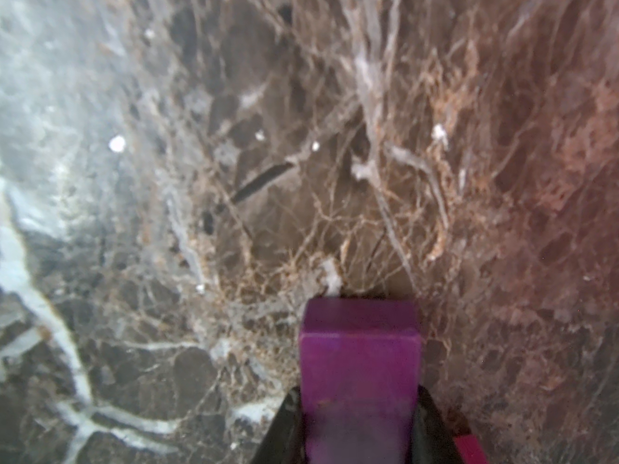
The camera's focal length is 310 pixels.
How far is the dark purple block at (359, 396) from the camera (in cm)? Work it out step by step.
Real span ≈ 2.9 cm
Opposite edges: (301, 396), (416, 396)
Span in the image = 416 − 301 = 115 px
Depth = focal length × real span / span in the image = 310 × 2.9 / 115 = 7.8 cm
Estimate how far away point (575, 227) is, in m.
0.09
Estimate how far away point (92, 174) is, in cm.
6.8
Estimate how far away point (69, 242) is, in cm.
7.3
